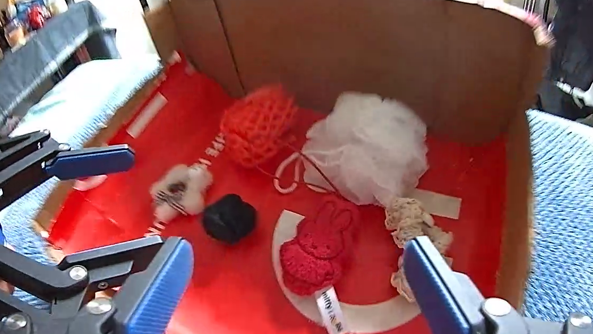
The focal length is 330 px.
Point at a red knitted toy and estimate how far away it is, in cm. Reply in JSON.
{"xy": [315, 254], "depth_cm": 20.3}
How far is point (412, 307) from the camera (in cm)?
19.5
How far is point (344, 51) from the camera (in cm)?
26.5
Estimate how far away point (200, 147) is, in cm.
33.3
